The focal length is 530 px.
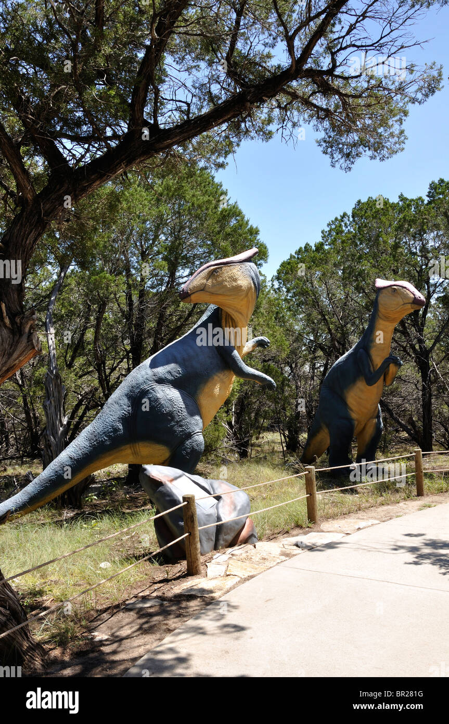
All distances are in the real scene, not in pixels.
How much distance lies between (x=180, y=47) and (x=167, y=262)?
5120mm

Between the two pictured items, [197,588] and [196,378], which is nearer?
[197,588]

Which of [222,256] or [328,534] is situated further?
[222,256]

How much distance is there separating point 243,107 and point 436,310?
30.1 ft

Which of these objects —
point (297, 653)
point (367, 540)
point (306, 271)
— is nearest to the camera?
point (297, 653)

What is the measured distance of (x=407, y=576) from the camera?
13.6 feet

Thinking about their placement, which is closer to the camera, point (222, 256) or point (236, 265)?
point (236, 265)

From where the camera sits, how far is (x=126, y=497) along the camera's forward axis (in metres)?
9.62

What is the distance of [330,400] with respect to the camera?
9250 millimetres

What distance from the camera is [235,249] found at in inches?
448

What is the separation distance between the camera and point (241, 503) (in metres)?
5.14

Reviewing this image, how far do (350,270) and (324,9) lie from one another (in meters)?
7.74

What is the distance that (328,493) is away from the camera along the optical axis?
783 cm

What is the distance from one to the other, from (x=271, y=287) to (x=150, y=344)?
18.0 feet

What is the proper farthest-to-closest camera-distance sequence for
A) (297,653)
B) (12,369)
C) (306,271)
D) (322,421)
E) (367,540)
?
(306,271) → (322,421) → (367,540) → (12,369) → (297,653)

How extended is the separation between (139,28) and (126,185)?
6.50 feet

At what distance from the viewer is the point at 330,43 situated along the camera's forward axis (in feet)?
19.5

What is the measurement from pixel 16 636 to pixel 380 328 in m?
6.91

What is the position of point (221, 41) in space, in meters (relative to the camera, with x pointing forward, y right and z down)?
(5.68, -0.03, -3.41)

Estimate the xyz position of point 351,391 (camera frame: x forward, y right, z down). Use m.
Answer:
(8.84, 2.11, 0.49)

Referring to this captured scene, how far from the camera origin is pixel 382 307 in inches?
324

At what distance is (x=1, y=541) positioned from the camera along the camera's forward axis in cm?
612

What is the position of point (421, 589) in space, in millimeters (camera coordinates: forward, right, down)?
(3873, 1431, 1652)
